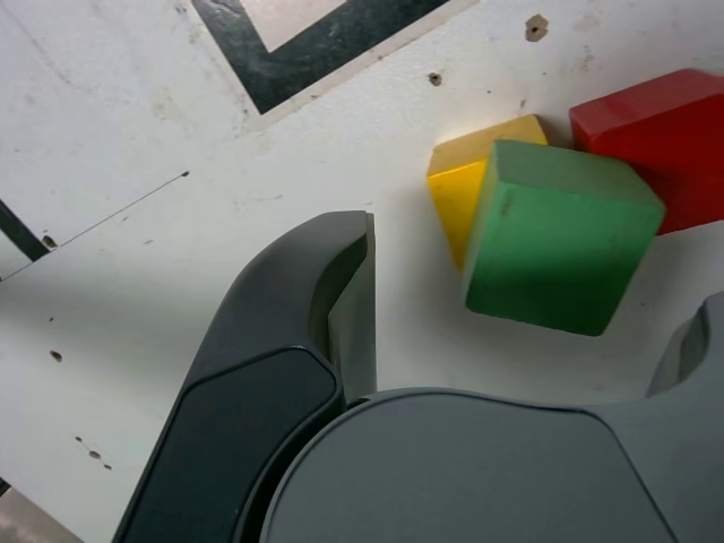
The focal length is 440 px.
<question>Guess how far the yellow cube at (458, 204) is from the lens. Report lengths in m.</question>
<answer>Roughly 0.154 m.</answer>
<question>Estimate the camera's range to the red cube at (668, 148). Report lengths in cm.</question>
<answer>Roughly 13.1 cm.</answer>
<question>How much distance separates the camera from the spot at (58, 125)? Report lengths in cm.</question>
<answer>Roughly 21.8 cm.</answer>
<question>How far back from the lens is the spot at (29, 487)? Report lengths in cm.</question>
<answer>Roughly 45.8 cm.</answer>
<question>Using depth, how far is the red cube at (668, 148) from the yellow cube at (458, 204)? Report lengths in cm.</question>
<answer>Roughly 6.4 cm.</answer>
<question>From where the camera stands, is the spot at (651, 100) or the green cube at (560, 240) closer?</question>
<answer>The green cube at (560, 240).</answer>
